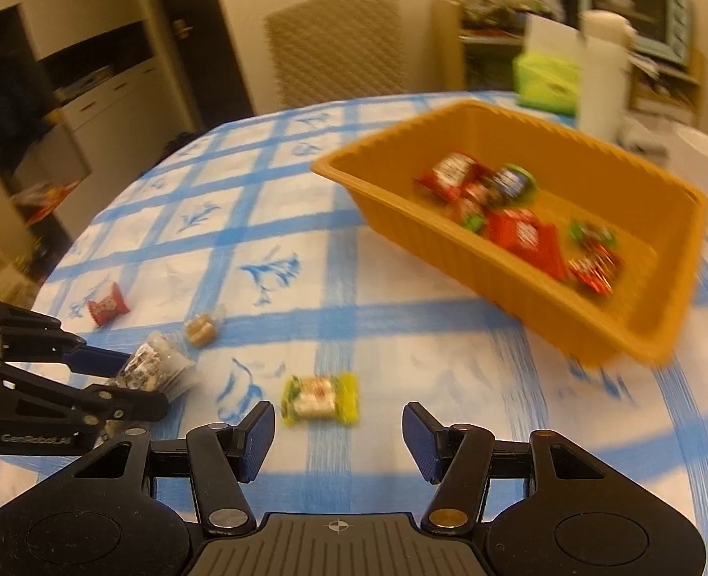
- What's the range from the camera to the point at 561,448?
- about 0.074 metres
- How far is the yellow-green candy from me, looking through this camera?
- about 0.201 metres
